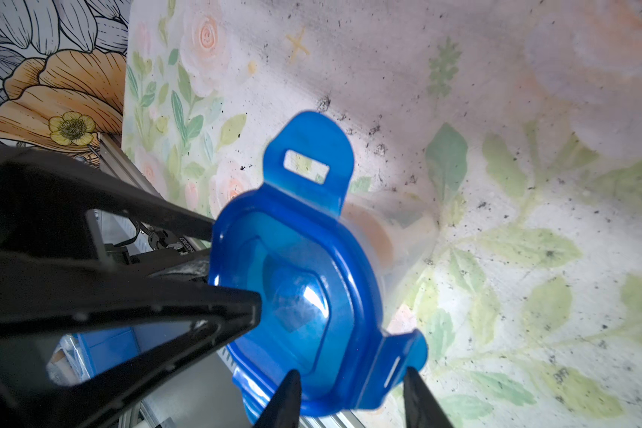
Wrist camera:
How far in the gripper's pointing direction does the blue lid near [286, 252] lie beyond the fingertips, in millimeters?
25mm forward.
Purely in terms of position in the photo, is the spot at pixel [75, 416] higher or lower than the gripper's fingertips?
The spot at pixel [75, 416] is lower in the photo.
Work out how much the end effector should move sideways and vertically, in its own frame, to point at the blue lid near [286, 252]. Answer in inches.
Shift 1.1in to the left and 1.4in up.
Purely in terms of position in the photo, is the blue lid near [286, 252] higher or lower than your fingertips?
The blue lid near [286, 252] is higher in the photo.
